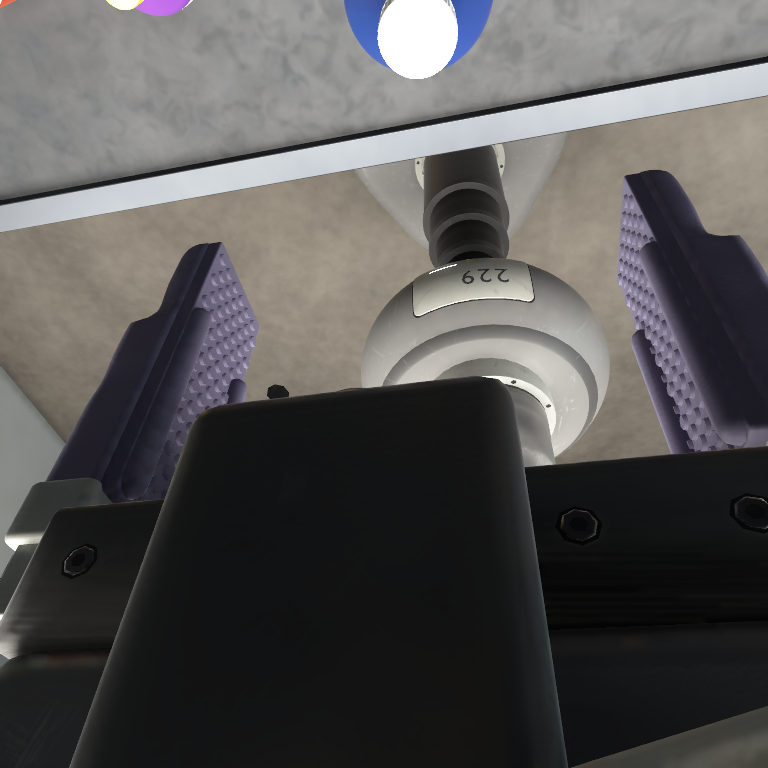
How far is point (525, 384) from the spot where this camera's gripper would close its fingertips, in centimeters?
57.3

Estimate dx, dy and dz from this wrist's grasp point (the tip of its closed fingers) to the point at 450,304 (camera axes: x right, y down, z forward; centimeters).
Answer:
(7.0, -6.3, 57.9)

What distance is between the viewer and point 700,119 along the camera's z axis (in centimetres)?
153.1

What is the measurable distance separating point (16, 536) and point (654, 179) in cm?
13.7

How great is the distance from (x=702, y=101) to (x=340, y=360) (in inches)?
59.71

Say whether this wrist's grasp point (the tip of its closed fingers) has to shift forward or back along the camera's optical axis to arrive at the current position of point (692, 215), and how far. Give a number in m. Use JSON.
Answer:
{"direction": "back", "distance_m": 0.034}

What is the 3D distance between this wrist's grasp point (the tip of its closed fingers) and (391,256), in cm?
171.8

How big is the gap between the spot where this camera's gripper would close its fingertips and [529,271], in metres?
0.634

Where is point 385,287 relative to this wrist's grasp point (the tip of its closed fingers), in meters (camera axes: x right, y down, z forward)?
(-0.005, -0.268, 1.760)

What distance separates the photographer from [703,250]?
11.1 centimetres

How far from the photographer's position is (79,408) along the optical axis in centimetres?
235.6

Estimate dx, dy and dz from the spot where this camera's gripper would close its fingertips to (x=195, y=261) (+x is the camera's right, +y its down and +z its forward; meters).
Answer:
(-0.054, 0.002, -0.008)

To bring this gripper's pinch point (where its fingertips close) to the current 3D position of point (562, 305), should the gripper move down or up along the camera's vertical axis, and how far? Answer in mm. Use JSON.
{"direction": "up", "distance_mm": 63}

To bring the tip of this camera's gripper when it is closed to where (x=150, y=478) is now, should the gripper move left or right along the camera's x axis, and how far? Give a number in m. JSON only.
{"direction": "left", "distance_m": 0.049}

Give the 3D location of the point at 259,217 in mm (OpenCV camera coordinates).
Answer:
(-356, -476, 1768)

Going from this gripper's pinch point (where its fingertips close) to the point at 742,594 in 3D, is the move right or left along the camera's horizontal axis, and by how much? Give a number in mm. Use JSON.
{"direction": "right", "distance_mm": 25}

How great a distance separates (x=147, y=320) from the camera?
13.3 cm

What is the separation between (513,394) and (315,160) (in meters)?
0.396

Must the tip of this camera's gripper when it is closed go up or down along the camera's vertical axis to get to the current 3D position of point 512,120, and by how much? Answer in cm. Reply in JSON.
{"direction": "up", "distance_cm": 29.1}

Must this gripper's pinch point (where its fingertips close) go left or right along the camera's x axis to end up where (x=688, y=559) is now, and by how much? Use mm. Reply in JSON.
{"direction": "right", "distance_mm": 21}
